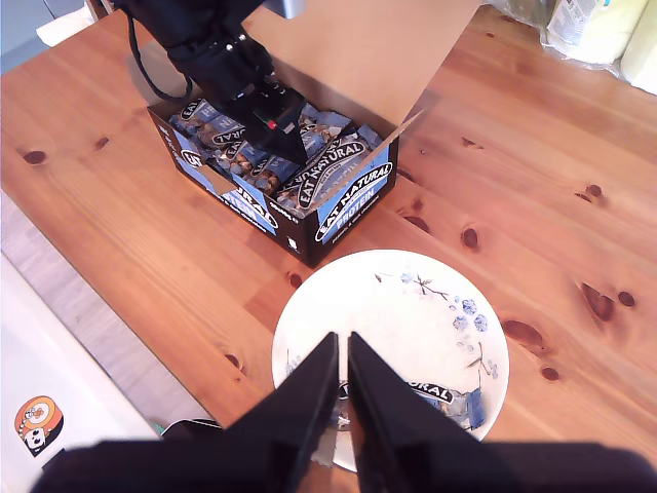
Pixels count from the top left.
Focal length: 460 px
- Quick one: pixel (109, 49) nearer the lens than pixel (473, 120)? Write 1 for yes and 0 for no.
- 0
- What distance separates pixel (220, 31) from the camera (meters)?
- The camera is separated from pixel (220, 31) by 0.352 metres.
- Looking at this photo, what's the depth of pixel (531, 298) (meters)?
- In camera coordinates, pixel (531, 298) has a depth of 0.444 metres.
- How far into the scene is pixel (391, 339), counting from the camera (meters)?
- Looking through the camera, pixel (391, 339) is about 0.423 metres away.
- Tell me how far it is between pixel (391, 339) and pixel (510, 180). (in meters)
- In the real scene, pixel (391, 339) and pixel (510, 180) are separated by 0.239 metres, point to point.
- depth of pixel (618, 380)
(in meters)
- Measured from the camera, pixel (618, 380) is 0.398 metres away.
- Estimate the real-world distance between pixel (531, 298) and pixel (473, 120). (in meters)
- The actual distance between pixel (531, 298) and pixel (473, 120) is close to 0.248 metres.
